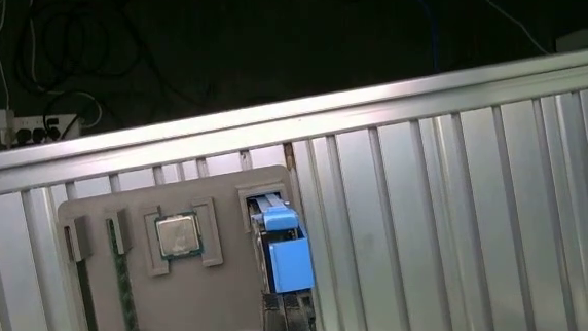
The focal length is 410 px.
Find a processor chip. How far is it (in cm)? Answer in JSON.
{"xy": [178, 232], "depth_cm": 34.6}
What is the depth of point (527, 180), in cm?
38.1
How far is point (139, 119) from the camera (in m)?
1.19
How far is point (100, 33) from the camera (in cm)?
118.3
